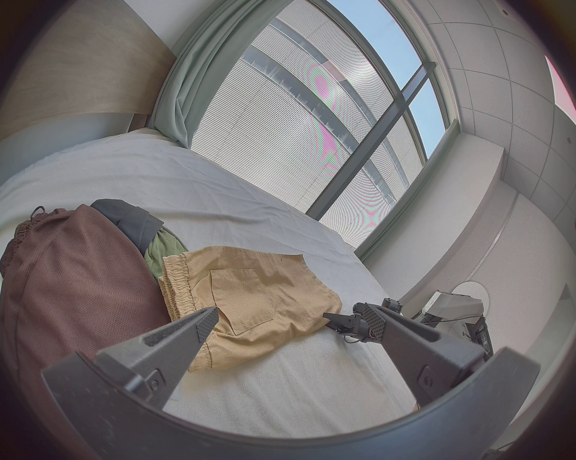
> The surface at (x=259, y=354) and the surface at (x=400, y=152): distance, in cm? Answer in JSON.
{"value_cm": 221.5}
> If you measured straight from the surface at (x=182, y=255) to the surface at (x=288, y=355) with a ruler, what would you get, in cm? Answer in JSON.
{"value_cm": 27.0}
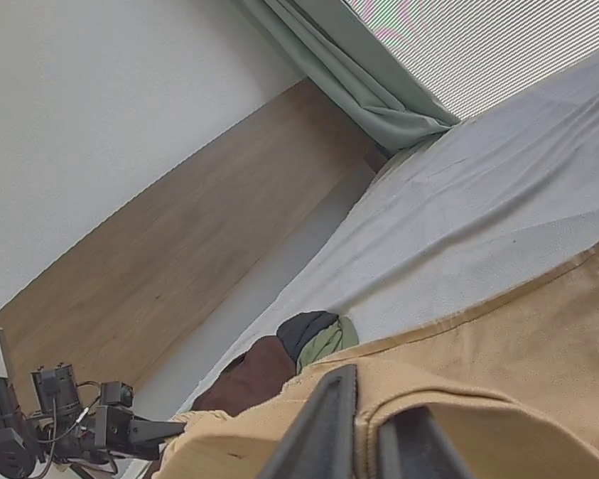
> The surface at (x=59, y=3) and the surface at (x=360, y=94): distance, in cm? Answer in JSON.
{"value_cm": 114.8}
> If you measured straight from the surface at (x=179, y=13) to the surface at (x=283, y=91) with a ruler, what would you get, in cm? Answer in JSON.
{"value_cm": 50.8}
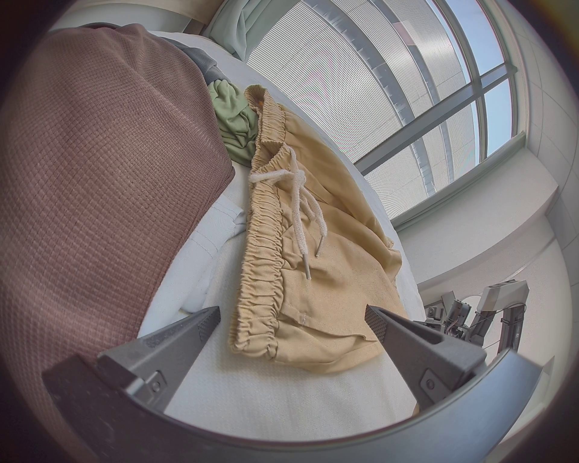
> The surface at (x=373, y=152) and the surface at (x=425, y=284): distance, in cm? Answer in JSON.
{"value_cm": 172.3}
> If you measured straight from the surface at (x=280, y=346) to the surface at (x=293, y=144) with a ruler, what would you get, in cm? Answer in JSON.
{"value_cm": 19.4}
